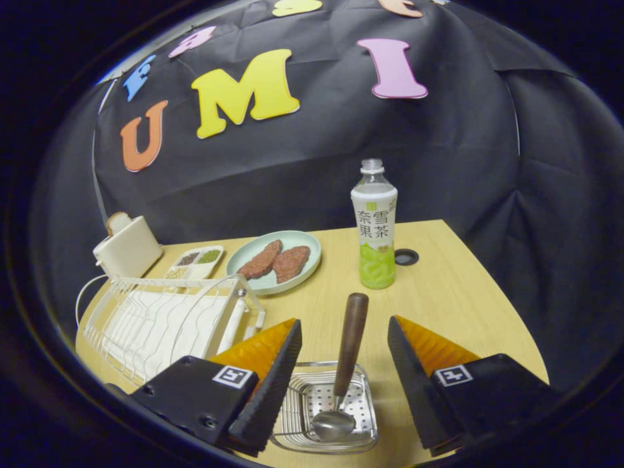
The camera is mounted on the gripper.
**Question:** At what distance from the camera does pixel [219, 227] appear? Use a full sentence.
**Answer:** From the lens, pixel [219, 227] is about 0.681 m away.

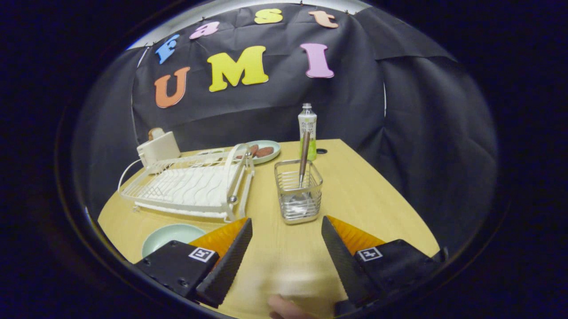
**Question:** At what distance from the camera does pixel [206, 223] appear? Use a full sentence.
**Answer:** From the lens, pixel [206, 223] is about 0.224 m away.

